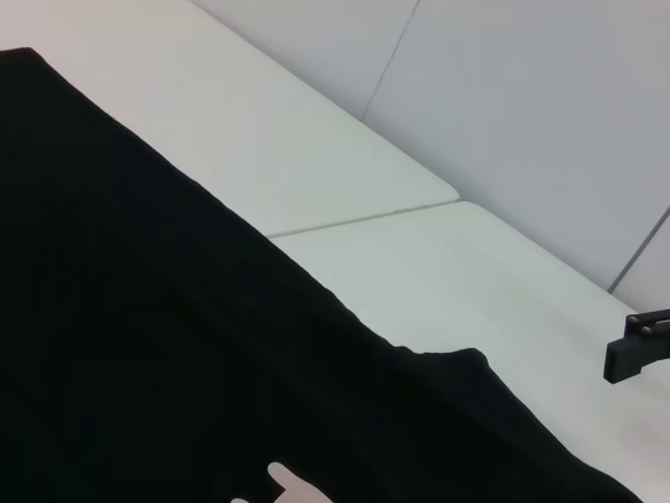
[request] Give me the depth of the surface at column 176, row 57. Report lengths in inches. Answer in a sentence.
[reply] The surface at column 176, row 57 has a depth from the camera of 33.6in.
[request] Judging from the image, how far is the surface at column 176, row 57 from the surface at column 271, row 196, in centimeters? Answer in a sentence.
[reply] As the crow flies, the surface at column 176, row 57 to the surface at column 271, row 196 is 28.6cm.
